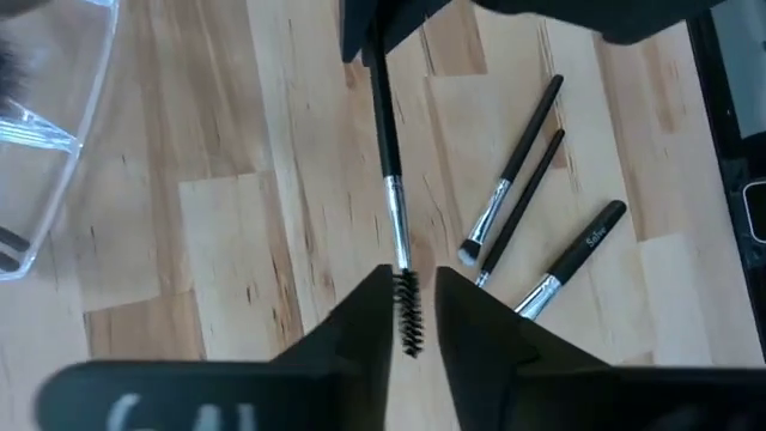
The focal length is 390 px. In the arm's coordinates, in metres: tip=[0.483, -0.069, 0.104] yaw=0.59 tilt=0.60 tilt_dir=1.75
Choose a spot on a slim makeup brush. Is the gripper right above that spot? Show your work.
Slim makeup brush: at (469, 250)
Going straight down, the gripper lands at: (358, 291)
Offset right in the picture ≈ 0.060 m
Offset up in the picture ≈ 0.021 m
Picture right, in the arm's axes = (cos(yaw), sin(yaw)) = (cos(0.59), sin(0.59)) = (0.831, 0.556)
Picture up, in the arm's axes = (-sin(yaw), cos(yaw)) = (-0.556, 0.831)
Move = offset right × picture right + offset up × picture up = 0.060 × (0.831, 0.556) + 0.021 × (-0.556, 0.831) = (0.038, 0.051) m
New position = tip + move = (0.483, -0.069) + (0.038, 0.051) = (0.521, -0.018) m
Distance to move = √(0.038² + 0.051²) = 0.064 m
Lined up (within 0.02 m)? 0.064 ≥ 0.02, so no
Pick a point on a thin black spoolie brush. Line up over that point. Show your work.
Thin black spoolie brush: at (376, 59)
Going straight down, the gripper lands at: (358, 291)
Offset right in the picture ≈ -0.010 m, ignoring height (the point only appears right of the landing spot because of the viewpoint)
Offset up in the picture ≈ 0.080 m
Picture right, in the arm's axes = (cos(yaw), sin(yaw)) = (cos(0.59), sin(0.59)) = (0.831, 0.556)
Picture up, in the arm's axes = (-sin(yaw), cos(yaw)) = (-0.556, 0.831)
Move = offset right × picture right + offset up × picture up = -0.010 × (0.831, 0.556) + 0.080 × (-0.556, 0.831) = (-0.053, 0.061) m
New position = tip + move = (0.483, -0.069) + (-0.053, 0.061) = (0.430, -0.008) m
Distance to move = √((-0.053)² + 0.061²) = 0.081 m
Lined up before the move (within 0.02 m)? 0.081 ≥ 0.02, so no
